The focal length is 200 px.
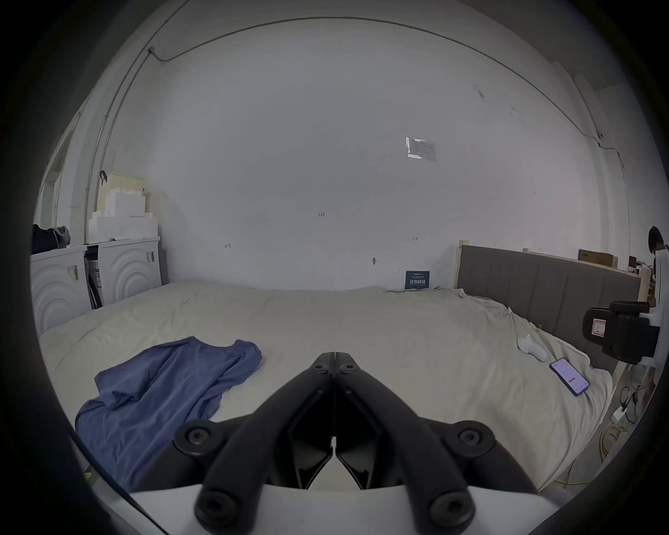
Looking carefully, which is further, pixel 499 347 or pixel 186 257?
pixel 186 257

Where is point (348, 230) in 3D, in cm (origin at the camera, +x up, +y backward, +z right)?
(23.2, -121.2, 8.7)

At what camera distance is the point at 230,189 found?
1165 mm

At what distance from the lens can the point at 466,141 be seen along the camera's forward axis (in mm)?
1091

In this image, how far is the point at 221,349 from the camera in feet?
1.564

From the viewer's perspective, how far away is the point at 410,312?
80.0 cm

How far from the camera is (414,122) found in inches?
42.85

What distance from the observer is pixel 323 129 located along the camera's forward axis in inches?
43.54

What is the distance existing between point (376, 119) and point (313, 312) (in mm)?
1290

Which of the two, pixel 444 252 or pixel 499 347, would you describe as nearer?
pixel 499 347

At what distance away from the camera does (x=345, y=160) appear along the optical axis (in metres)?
1.144

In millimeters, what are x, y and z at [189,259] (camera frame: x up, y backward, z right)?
(64, -1236, -1092)

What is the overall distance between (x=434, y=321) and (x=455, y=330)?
10.3 cm

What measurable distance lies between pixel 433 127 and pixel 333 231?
1.079m

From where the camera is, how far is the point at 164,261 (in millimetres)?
1237

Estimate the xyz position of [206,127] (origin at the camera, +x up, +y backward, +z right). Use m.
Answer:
(1.090, -1.072, -0.990)

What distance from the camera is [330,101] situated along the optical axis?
1.066 metres

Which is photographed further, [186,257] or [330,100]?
[186,257]

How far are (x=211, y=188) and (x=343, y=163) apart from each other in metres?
0.930

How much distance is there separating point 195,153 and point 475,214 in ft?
7.078

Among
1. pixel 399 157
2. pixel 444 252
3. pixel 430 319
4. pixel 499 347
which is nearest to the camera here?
pixel 499 347

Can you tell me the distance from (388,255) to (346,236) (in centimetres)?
29.3

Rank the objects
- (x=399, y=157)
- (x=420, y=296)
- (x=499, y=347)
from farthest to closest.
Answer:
(x=399, y=157) > (x=420, y=296) > (x=499, y=347)
